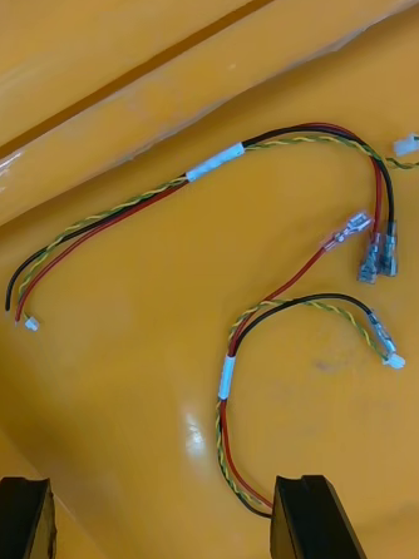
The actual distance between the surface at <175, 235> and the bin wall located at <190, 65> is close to 3.6 inches.
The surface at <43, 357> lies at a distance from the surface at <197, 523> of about 4.9 inches.
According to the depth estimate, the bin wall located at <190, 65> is 4.6 inches from the camera.
